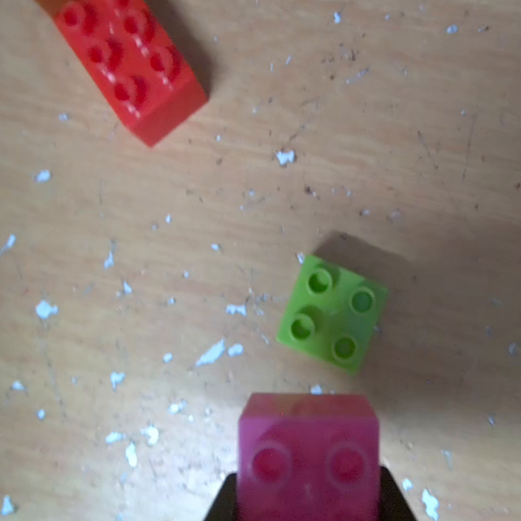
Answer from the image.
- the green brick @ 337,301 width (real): 3.1 cm.
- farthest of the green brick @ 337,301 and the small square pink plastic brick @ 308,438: The green brick.
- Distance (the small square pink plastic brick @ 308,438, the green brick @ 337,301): 5.8 cm.
